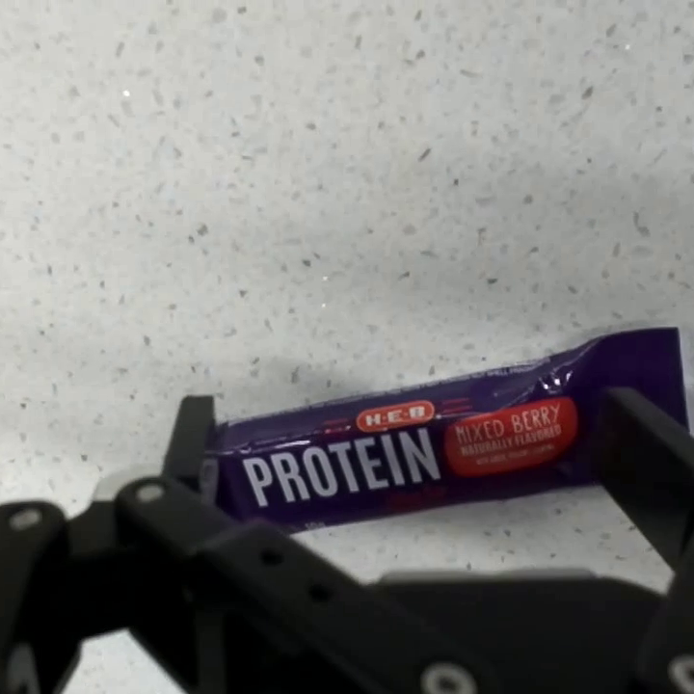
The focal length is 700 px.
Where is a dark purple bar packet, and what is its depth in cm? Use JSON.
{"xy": [473, 437], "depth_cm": 19.2}
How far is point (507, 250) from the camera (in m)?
0.188
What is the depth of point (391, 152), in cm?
18.3
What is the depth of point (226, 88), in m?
0.183
